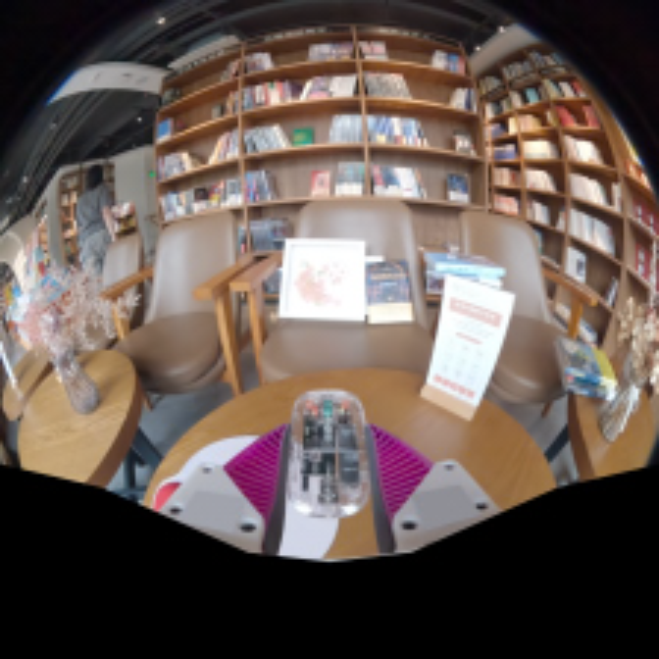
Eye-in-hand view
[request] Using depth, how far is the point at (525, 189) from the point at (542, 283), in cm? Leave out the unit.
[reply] 209.6
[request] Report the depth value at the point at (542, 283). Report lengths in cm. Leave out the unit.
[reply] 84.9
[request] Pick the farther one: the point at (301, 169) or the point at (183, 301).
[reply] point at (301, 169)
